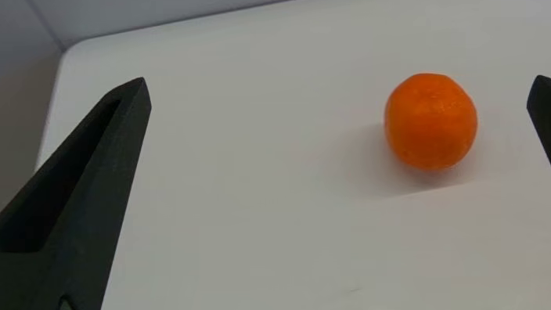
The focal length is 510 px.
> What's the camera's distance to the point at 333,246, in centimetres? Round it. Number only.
40
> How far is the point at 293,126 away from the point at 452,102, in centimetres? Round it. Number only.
16
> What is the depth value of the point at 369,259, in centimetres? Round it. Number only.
39
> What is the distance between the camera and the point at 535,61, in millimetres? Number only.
458
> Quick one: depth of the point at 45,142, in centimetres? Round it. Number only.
52
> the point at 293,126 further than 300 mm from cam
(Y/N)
Y
